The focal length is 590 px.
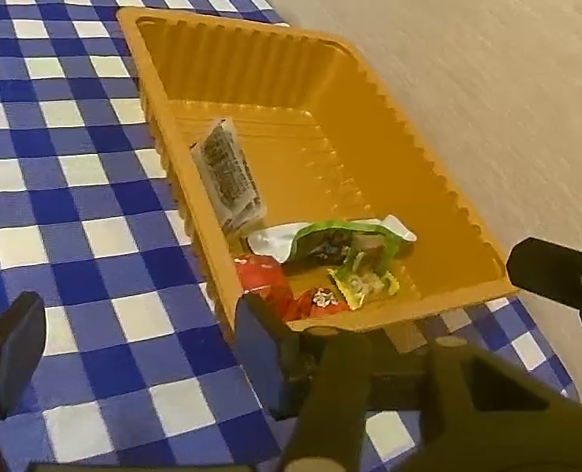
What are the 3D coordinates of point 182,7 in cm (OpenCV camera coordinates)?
(-10.3, -22.7, 54.8)

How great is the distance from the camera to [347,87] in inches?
18.98

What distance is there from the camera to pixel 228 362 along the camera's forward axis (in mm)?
313

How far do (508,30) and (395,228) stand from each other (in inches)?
7.43

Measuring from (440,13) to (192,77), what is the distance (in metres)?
0.22

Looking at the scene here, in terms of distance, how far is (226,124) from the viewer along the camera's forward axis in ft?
1.23

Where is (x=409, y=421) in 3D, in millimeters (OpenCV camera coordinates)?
(75, 111, 339)

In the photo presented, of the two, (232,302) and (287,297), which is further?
(287,297)

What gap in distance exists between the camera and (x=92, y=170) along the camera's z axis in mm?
359

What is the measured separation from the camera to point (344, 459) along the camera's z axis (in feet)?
0.23

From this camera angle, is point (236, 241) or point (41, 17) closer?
point (236, 241)

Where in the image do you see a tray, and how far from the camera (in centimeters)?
[435, 167], 41.6 centimeters

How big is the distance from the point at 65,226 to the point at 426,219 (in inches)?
9.71

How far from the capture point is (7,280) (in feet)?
0.93

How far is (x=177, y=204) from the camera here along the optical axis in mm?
370

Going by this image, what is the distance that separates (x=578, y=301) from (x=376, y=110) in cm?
29.6

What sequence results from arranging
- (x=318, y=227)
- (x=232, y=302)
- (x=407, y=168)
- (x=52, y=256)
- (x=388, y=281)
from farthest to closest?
(x=407, y=168) → (x=388, y=281) → (x=318, y=227) → (x=52, y=256) → (x=232, y=302)

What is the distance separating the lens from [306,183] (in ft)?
1.46
